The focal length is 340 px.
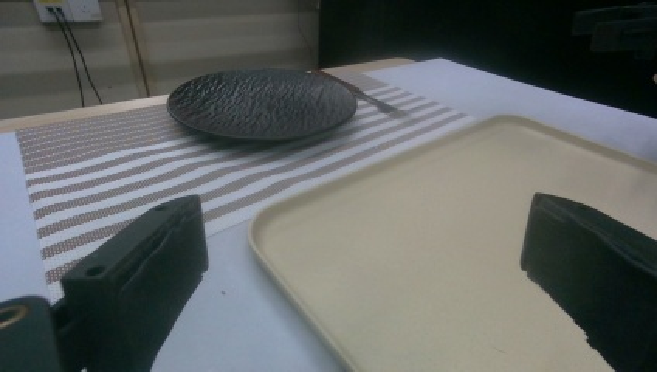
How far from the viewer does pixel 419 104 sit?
463 mm

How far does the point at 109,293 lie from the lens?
0.188ft

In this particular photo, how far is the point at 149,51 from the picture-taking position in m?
1.344

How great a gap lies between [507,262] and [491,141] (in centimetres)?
18.9

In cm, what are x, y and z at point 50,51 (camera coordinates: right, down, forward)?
(-93.5, -45.2, 112.1)

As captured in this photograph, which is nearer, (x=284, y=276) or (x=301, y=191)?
(x=284, y=276)

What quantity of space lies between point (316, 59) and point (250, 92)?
1528 mm

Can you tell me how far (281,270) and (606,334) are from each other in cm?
16.5

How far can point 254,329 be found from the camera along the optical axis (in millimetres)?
176

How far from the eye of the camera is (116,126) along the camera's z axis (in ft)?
1.161

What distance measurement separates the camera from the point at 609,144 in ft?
1.289

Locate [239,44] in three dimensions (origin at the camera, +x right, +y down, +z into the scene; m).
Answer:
(-0.414, -0.659, 1.554)

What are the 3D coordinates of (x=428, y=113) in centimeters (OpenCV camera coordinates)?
(13.0, -9.4, 43.7)

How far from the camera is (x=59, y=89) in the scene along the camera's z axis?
3.869 feet

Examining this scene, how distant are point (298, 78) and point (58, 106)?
1.198m

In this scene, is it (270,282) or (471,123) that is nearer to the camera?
(270,282)

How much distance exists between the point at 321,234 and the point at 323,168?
0.298ft

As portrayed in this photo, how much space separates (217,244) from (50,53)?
4.389 feet

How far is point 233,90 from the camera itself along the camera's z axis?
1.387ft

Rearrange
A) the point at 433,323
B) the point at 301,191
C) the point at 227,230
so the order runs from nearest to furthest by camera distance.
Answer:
the point at 433,323
the point at 227,230
the point at 301,191

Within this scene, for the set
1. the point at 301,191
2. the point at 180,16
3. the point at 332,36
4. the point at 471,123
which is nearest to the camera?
the point at 301,191

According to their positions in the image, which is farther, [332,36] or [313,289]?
[332,36]

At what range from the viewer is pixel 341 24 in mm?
1536
